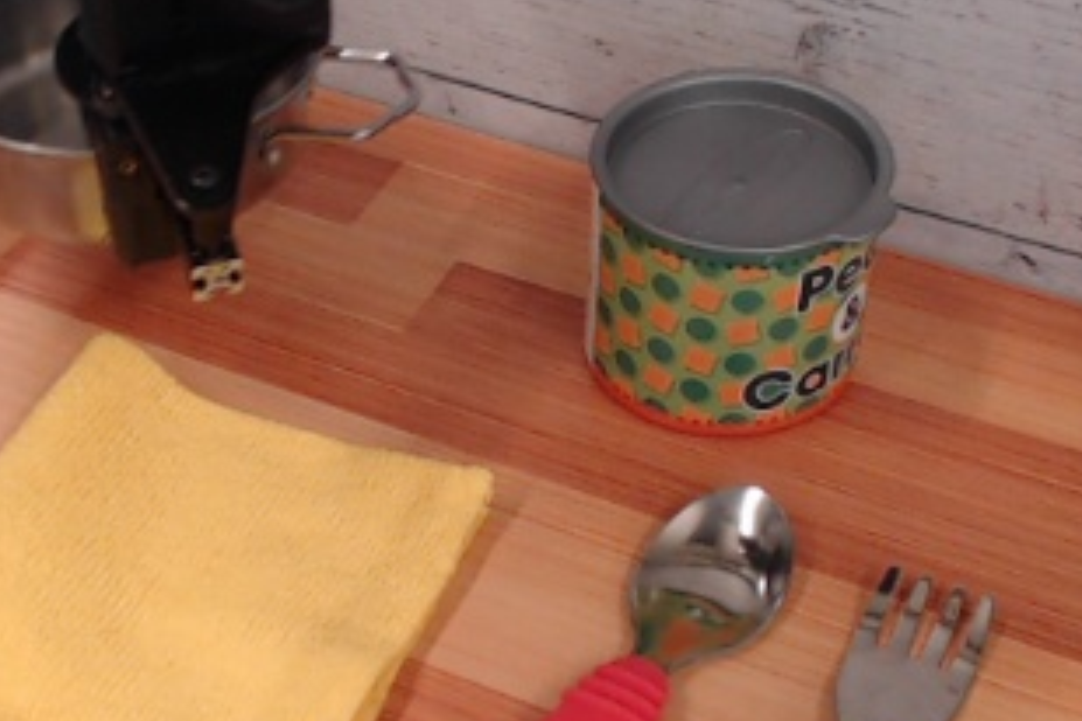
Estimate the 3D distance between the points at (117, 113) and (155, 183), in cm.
1.7
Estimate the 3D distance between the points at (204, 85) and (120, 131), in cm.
2.3
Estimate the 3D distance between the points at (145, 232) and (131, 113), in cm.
5.6
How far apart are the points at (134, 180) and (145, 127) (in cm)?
2.6
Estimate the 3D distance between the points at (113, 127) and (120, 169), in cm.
0.9
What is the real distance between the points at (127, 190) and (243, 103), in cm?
3.7
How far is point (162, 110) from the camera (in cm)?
41.9
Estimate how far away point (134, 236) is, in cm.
46.0
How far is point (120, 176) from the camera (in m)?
0.439
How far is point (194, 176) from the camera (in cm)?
41.0
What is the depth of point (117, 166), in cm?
43.6
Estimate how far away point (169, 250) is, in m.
0.479
